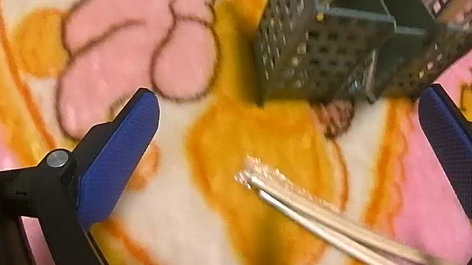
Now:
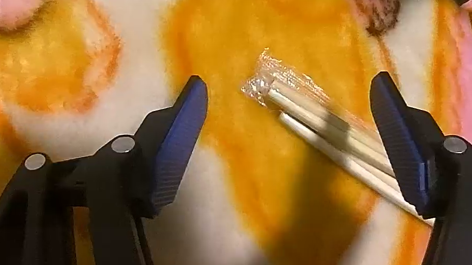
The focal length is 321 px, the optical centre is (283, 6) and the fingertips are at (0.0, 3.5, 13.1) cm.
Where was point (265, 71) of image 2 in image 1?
[249, 166]
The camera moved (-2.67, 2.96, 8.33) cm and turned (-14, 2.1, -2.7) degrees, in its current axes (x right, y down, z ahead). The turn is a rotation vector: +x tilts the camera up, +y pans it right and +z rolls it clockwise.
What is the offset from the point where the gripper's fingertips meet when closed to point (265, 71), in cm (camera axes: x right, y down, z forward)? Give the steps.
In image 1: (249, 166)
Lens distortion: too large to triangulate
Depth ≈ 13.7 cm
Right of the camera = (x - centre x) * depth / focal length = (265 - 283) * 13.7 / 321 = -0.8 cm
Down from the camera = (y - centre y) * depth / focal length = (71 - 6) * 13.7 / 321 = 2.8 cm
Offset = (right, down, depth) - fingertips = (-0.8, 2.8, 13.7) - (0.0, 3.5, 13.1) = (-0.8, -0.7, 0.6) cm
Between the fingers? maybe
